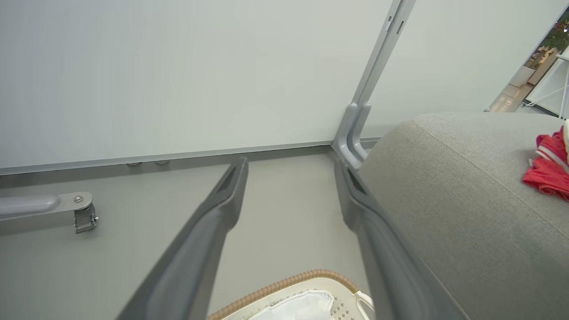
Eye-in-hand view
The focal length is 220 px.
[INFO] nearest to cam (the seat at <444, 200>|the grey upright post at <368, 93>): seat
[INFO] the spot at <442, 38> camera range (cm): 70.0
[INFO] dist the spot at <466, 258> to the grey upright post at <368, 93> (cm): 53.5
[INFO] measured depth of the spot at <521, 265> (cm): 30.5
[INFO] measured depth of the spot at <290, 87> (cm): 59.4
